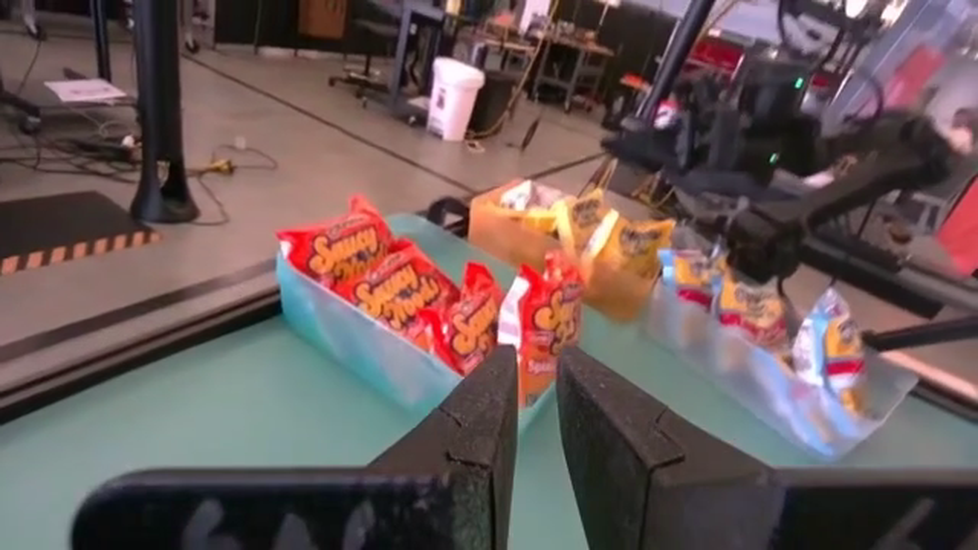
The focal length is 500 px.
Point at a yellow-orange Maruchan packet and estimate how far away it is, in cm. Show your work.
Location: (627, 242)
Edge pixels: (589, 242), (655, 254)
Size in pixels = sqrt((655 - 589)^2 + (254 - 242)^2) = 67 px
True size ≈ 8.7 cm
Distance = focal length * true size / size in pixels = 500 * 8.7 / 67 = 64.9 cm
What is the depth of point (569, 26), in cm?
473.3
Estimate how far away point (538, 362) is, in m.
0.38
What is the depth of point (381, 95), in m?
4.54
